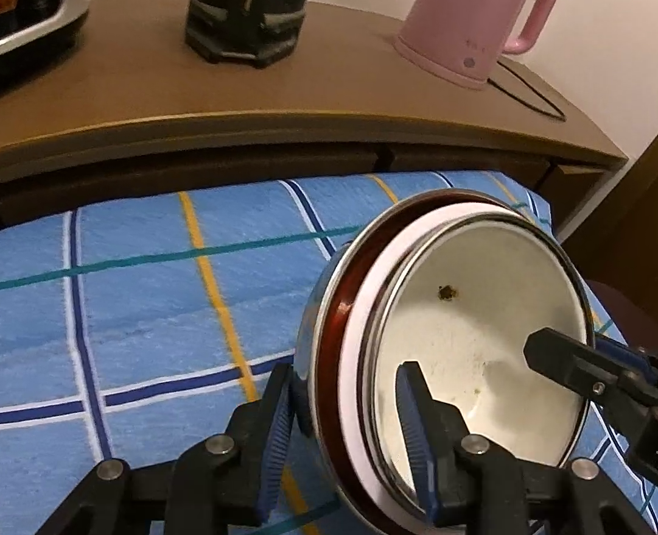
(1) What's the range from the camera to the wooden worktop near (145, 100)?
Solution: 8.9 inches
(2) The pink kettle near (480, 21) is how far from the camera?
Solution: 14.5 inches
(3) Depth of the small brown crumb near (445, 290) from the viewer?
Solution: 6.1 inches
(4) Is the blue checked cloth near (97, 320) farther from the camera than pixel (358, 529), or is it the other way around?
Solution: the blue checked cloth near (97, 320)
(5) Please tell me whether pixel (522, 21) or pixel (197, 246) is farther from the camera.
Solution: pixel (522, 21)
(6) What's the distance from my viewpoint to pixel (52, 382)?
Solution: 5.7 inches
